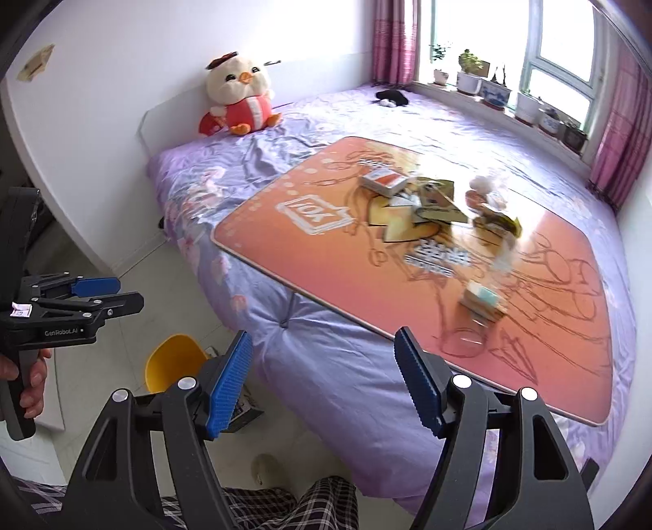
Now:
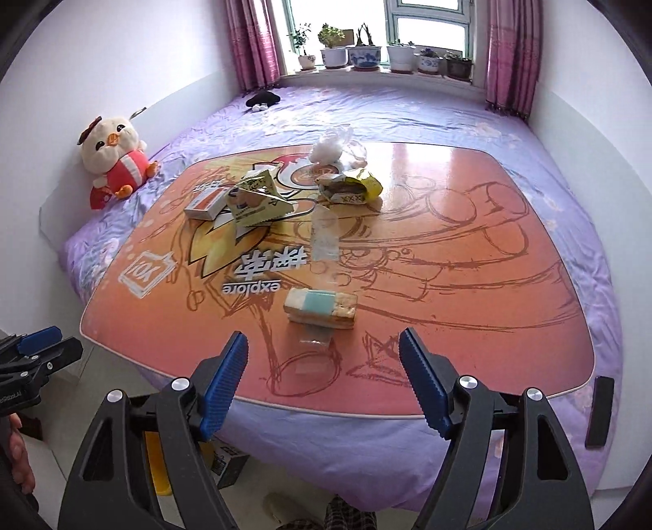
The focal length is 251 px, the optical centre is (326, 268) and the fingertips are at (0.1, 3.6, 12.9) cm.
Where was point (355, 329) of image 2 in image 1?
[496, 323]
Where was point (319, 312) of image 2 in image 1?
[488, 303]
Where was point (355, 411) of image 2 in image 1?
[489, 378]
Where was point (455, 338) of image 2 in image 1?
[545, 353]
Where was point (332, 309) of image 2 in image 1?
[496, 304]
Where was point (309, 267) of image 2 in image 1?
[472, 270]
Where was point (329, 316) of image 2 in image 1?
[492, 308]
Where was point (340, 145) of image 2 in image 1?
[494, 184]
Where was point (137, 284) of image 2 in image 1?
[306, 221]
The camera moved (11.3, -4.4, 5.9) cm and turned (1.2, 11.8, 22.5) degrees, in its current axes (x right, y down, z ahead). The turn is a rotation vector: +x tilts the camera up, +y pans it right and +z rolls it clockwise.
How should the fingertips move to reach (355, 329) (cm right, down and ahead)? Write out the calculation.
Same point in image 1: (496, 323)
Lens distortion: too large to triangulate
Estimated depth ≈ 17.2 cm
Right of the camera ≈ 2.1 cm
Down from the camera ≈ 4.3 cm
Offset = (right, down, depth) - fingertips = (2.1, 4.3, 17.2) - (0.1, 3.6, 12.9) = (2.0, 0.7, 4.3) cm
If I closed now, would that point be between the fingertips? no
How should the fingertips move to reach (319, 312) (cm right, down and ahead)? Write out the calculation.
Same point in image 1: (488, 303)
Lens distortion: too large to triangulate
Estimated depth ≈ 16.3 cm
Right of the camera = (x - centre x) × depth / focal length = (319 - 326) × 16.3 / 251 = -0.5 cm
Down from the camera = (y - centre y) × depth / focal length = (312 - 268) × 16.3 / 251 = 2.9 cm
Offset = (right, down, depth) - fingertips = (-0.5, 2.9, 16.3) - (0.1, 3.6, 12.9) = (-0.6, -0.7, 3.4) cm
If I closed now, would that point be between the fingertips? no
